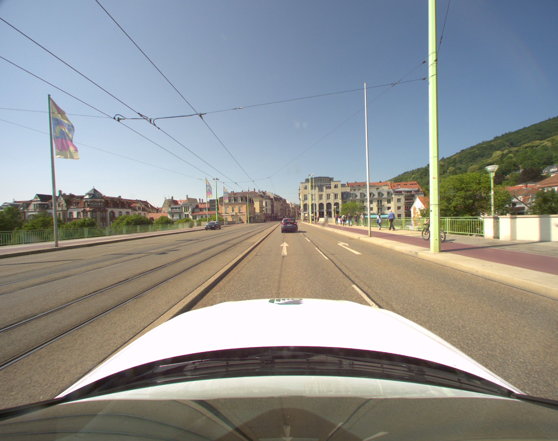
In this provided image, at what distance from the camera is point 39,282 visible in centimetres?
526

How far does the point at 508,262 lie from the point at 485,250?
2.01 metres

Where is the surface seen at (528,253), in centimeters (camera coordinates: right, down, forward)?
(749, 104, 637)

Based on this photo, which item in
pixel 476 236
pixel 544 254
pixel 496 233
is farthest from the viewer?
pixel 476 236

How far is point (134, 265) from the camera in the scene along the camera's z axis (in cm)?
690

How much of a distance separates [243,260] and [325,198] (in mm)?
73324

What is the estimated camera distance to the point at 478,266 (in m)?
5.32

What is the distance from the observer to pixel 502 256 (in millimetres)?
6262

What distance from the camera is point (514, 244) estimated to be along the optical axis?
317 inches

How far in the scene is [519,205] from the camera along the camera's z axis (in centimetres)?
5621

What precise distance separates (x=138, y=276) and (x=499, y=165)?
15.3 m

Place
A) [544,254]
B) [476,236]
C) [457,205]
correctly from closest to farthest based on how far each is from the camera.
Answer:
[544,254]
[476,236]
[457,205]

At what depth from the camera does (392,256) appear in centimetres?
793

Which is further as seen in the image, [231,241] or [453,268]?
[231,241]

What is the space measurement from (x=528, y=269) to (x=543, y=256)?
210 centimetres

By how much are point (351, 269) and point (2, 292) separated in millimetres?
8333

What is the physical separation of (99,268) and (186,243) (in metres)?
6.79

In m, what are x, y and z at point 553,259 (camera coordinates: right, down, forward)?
(7.23, 1.06, 5.58)

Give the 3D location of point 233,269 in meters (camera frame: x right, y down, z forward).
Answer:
(-1.48, 1.49, 6.32)

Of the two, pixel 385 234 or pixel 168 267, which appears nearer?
pixel 168 267

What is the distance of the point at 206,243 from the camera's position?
521 inches

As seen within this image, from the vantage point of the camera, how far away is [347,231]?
19.4 meters
